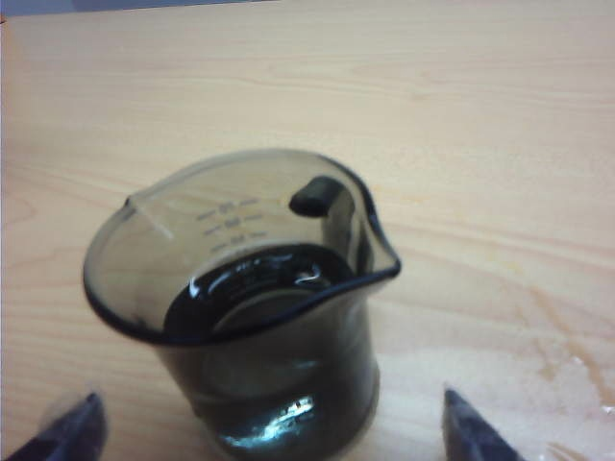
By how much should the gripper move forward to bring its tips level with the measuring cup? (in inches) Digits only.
2.2
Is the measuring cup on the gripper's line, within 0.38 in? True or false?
False.
